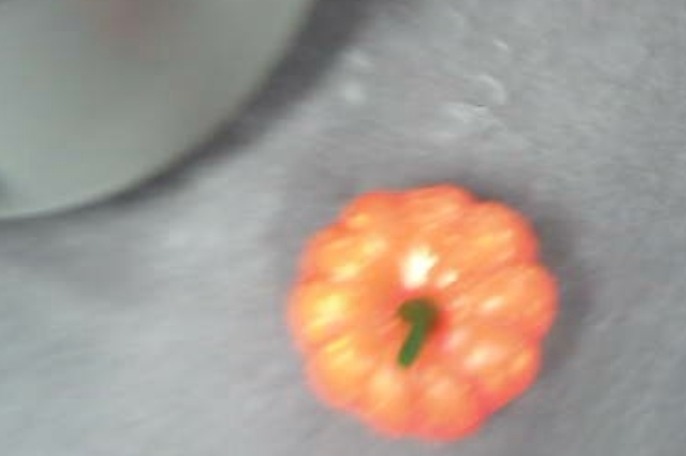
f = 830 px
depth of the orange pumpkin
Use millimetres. About 249 mm from the camera.
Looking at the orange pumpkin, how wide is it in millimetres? 77 mm or so.
